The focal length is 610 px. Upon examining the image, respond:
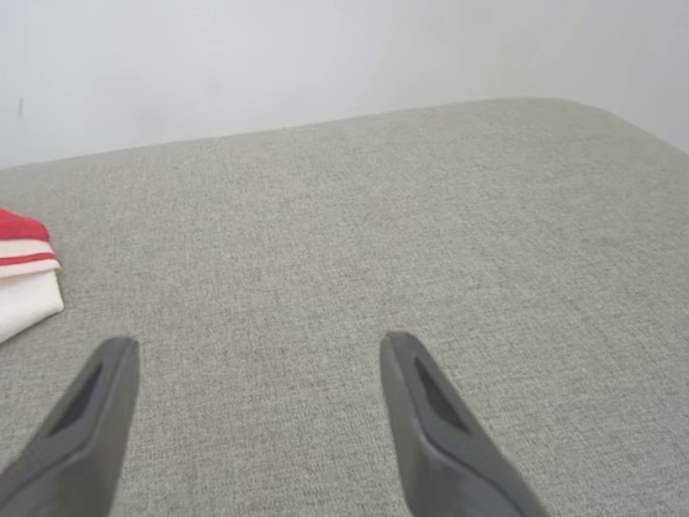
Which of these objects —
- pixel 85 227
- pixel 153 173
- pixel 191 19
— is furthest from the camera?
pixel 191 19

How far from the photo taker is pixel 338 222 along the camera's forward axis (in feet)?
1.008

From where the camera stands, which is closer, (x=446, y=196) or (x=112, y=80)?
(x=446, y=196)

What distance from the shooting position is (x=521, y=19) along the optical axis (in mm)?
621

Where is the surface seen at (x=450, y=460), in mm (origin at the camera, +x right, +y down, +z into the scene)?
(15, 28, 83)

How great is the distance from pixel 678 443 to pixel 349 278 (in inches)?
5.32

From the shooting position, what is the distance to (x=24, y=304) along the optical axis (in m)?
0.234

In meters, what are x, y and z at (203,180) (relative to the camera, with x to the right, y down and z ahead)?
(-0.083, -0.046, 0.359)

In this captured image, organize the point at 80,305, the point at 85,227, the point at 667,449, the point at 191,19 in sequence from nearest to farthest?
the point at 667,449
the point at 80,305
the point at 85,227
the point at 191,19

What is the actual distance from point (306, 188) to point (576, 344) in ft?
0.564

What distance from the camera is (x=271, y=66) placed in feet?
1.930

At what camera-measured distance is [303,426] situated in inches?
7.77

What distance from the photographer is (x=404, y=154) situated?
0.385 metres

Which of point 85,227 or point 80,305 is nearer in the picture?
point 80,305

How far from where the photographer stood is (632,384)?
0.217 meters

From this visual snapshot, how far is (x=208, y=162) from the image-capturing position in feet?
1.288

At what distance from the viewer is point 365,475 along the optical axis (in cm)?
18.3

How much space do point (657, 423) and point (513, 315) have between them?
0.065m

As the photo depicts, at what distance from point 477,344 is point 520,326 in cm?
2.1

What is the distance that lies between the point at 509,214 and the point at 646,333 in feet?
0.322

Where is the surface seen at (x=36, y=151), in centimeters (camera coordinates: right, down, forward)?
(-29.6, -10.4, 57.2)

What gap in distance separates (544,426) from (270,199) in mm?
190

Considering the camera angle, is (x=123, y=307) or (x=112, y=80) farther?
(x=112, y=80)
